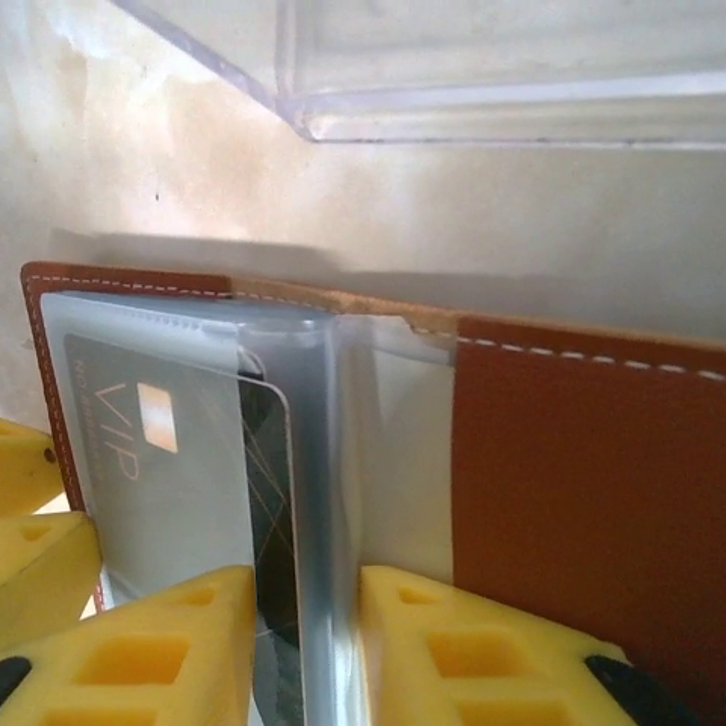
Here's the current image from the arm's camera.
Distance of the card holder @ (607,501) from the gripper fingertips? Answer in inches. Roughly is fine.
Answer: 2
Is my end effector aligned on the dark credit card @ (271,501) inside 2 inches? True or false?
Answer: True.
